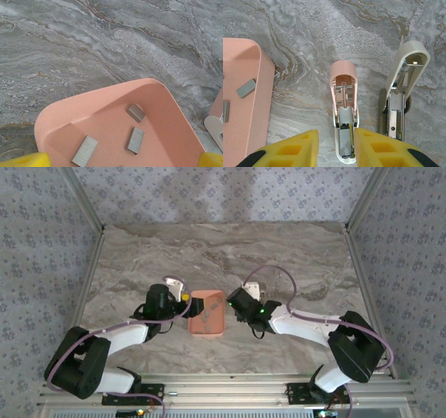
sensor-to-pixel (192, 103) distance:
25.8 centimeters
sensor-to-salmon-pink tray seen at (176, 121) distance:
18.2 centimeters
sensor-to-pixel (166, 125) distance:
19.2 centimeters
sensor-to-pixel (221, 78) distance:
31.9 centimeters
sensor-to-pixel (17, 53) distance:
19.5 centimeters
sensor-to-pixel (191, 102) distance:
25.8 centimeters
